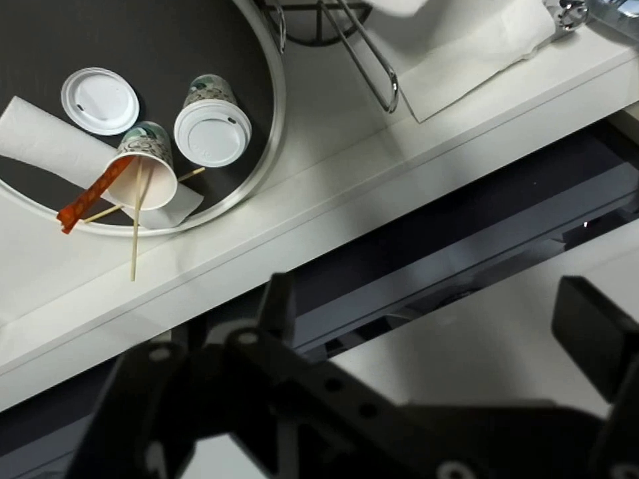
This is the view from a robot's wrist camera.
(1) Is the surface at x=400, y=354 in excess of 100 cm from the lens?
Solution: Nope.
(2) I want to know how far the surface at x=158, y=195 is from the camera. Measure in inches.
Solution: Looks like 26.1 in.
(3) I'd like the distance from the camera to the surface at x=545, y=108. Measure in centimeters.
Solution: I'd estimate 71.8 cm.
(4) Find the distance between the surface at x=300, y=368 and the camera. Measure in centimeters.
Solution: I'd say 9.7 cm.
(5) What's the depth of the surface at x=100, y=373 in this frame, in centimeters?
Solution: It's 100.2 cm away.
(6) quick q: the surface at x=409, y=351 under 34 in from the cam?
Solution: Yep.
